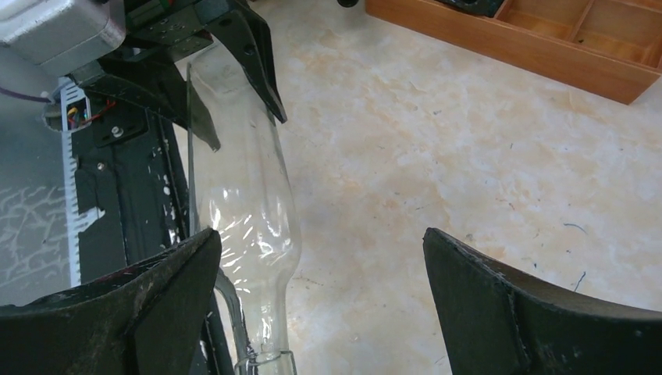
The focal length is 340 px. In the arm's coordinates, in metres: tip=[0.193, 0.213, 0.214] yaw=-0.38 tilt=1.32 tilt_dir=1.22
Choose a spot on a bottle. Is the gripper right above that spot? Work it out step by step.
Bottle: at (242, 202)
Going straight down, the gripper lands at: (346, 301)
Error right in the image: about -0.051 m
Error up in the image: about 0.033 m
Image right, in the arm's axes = (cos(yaw), sin(yaw)) = (cos(-0.38), sin(-0.38)) = (0.929, -0.371)
Image up, in the arm's axes = (-sin(yaw), cos(yaw)) = (0.371, 0.929)
Move = error right * image right + error up * image up = -0.051 * (0.929, -0.371) + 0.033 * (0.371, 0.929) = (-0.035, 0.050) m
Target = tip + move = (0.193, 0.213) + (-0.035, 0.050) = (0.158, 0.263) m
Length of the move = sqrt((-0.035)^2 + 0.050^2) = 0.061 m
Lined up (within 0.02 m)? 0.061 >= 0.02, so no
